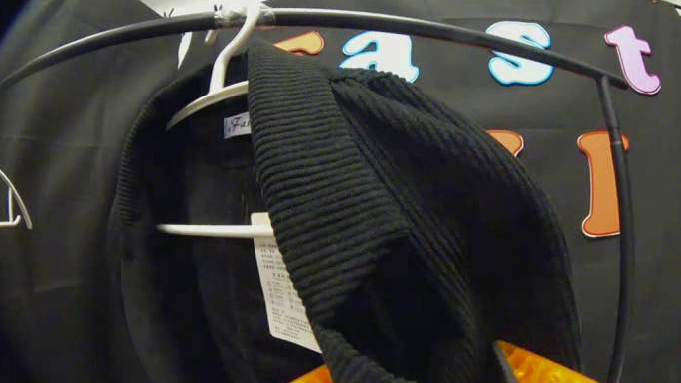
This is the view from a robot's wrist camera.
Input: Which has the larger distance to the camera, pixel (x=313, y=95) or pixel (x=304, y=179)? Reply in plain English.
Output: Pixel (x=313, y=95), by depth.
Input: Which has the larger distance to the camera, pixel (x=183, y=255) or pixel (x=540, y=326)? Reply in plain English.
Output: Pixel (x=183, y=255), by depth.
Input: Which has the larger distance to the camera, pixel (x=265, y=153) or pixel (x=207, y=282)? Reply in plain English.
Output: Pixel (x=207, y=282), by depth.
Input: I want to know how far pixel (x=242, y=360) is from the camera. Reply in plain English.
Output: Roughly 21.7 cm.
Input: How far from pixel (x=540, y=326) is pixel (x=207, y=282)? Reply in plain English.
Output: That's roughly 22.7 cm.
Input: Determine the distance from pixel (x=304, y=179) to pixel (x=313, y=95). Reply in plain English.
Output: 4.6 cm or so.
Input: From pixel (x=183, y=255), how far is pixel (x=242, y=360)? Reply in plain English.
Output: I'd say 10.3 cm.
